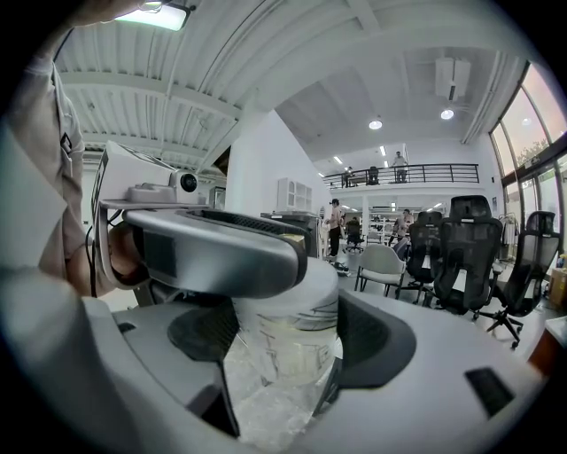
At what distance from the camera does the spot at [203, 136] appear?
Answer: Its depth is about 215.2 centimeters.
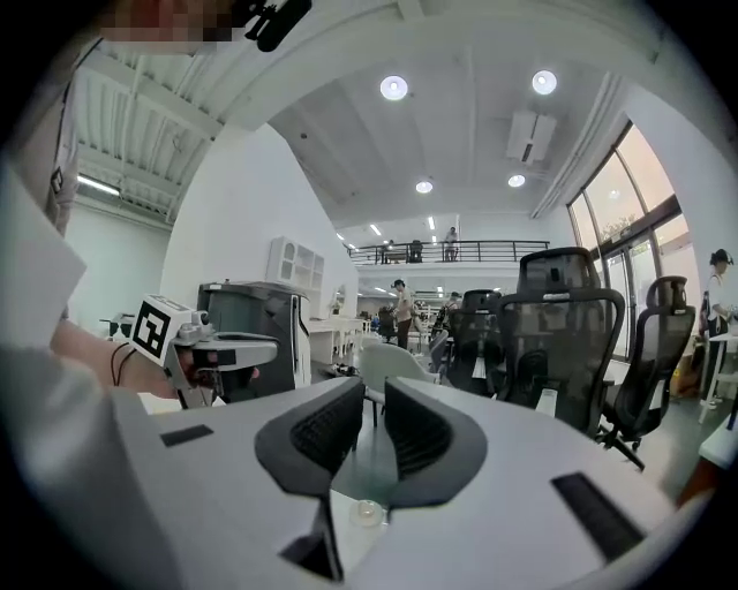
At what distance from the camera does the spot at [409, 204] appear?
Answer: Its depth is about 594.5 centimeters.
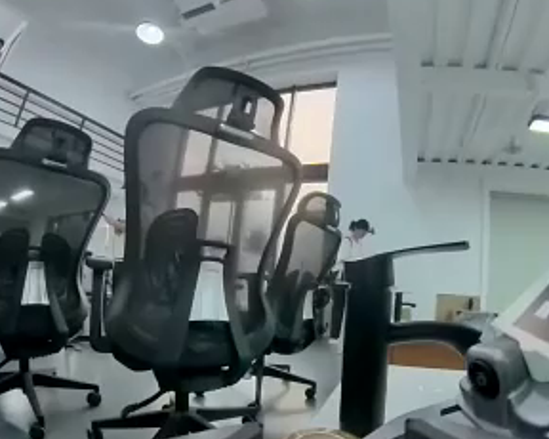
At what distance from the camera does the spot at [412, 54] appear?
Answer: Its depth is about 191.3 centimeters.
